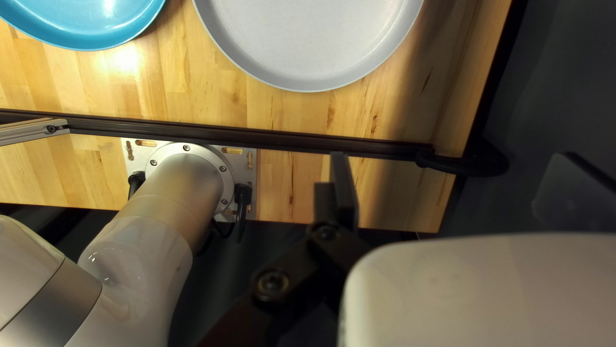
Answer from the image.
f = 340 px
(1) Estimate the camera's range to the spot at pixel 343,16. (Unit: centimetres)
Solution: Approx. 38.8 cm
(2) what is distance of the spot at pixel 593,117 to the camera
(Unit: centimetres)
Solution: Approx. 34.6 cm
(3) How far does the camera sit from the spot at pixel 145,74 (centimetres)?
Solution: Approx. 42.7 cm
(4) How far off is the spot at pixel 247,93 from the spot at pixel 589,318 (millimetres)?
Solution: Approx. 414 mm
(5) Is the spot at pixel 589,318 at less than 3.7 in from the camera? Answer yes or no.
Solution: Yes
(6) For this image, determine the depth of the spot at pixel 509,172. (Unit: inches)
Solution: Approx. 17.9 in
